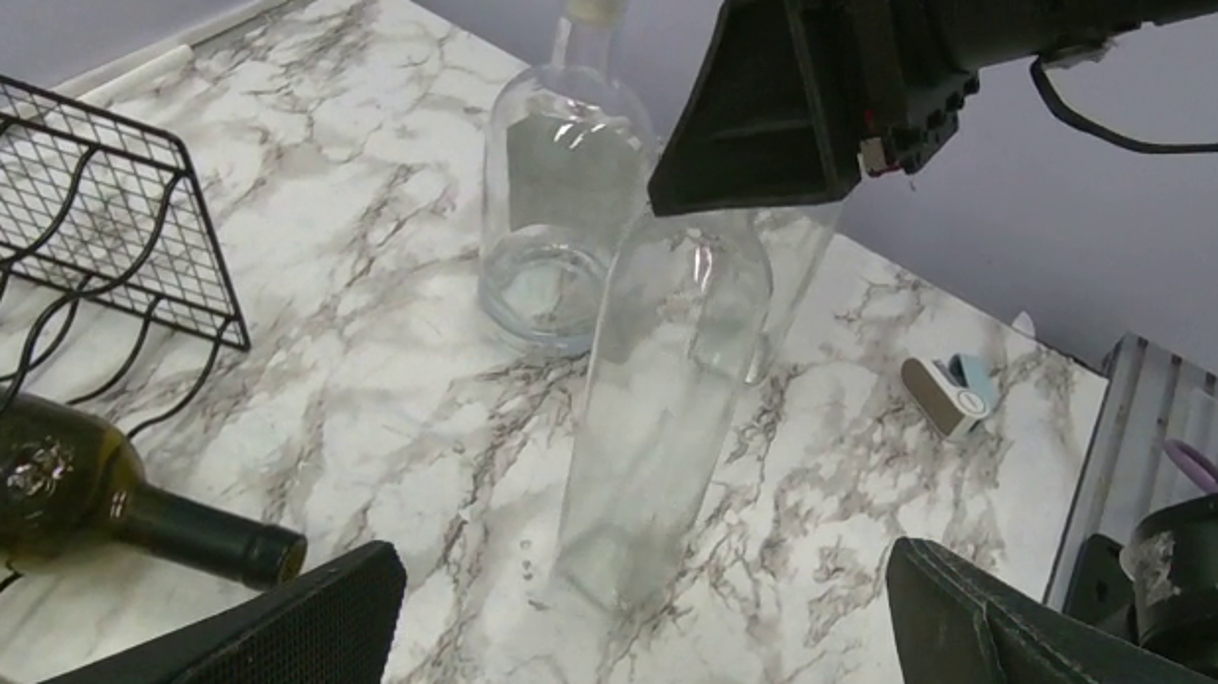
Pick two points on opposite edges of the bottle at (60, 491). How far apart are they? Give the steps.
Actual size ≈ 6.6 cm
Endpoints: (40, 561), (83, 412)
Apparent size = √((83 - 40)² + (561 - 412)²) = 155 px
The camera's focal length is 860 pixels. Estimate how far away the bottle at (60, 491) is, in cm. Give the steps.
Distance from the camera = focal length × actual size / apparent size = 860 × 6.6 / 155 = 36.6 cm
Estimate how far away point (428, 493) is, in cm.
46.8
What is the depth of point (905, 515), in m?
0.534
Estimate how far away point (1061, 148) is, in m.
0.600
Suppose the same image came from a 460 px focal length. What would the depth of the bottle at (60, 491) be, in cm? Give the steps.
Distance from the camera = focal length × actual size / apparent size = 460 × 6.6 / 155 = 19.6 cm
